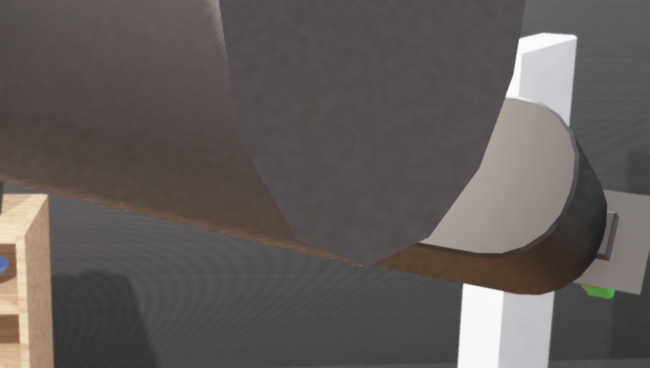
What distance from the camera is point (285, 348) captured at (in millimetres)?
3086

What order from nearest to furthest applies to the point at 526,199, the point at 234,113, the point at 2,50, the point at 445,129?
1. the point at 234,113
2. the point at 2,50
3. the point at 445,129
4. the point at 526,199

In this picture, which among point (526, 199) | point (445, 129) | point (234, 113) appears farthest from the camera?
point (526, 199)

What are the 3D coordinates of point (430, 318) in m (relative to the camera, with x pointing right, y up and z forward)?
(0.332, -0.423, 3.125)

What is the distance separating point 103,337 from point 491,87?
2927 mm

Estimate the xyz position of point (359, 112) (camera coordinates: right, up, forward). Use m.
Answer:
(0.006, 0.012, 0.161)

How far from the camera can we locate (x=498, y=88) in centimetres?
20.5

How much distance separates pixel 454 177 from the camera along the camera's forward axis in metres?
0.194

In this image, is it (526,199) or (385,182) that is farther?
(526,199)

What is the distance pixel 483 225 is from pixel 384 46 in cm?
11.6

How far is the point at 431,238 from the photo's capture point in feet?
0.904

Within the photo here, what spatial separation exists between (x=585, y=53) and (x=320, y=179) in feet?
9.737

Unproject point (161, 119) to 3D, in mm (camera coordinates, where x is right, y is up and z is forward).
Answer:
(-24, 9, 143)

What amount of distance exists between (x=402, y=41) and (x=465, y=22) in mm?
24

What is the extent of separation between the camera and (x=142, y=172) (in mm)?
159

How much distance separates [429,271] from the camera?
0.309m

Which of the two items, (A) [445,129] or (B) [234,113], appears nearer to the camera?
(B) [234,113]

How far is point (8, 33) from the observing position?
0.155 meters

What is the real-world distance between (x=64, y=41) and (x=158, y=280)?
2888mm

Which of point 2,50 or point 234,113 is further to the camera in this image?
point 2,50

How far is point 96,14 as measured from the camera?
14.2 cm

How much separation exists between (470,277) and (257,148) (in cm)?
17.2

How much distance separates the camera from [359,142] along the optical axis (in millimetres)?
162
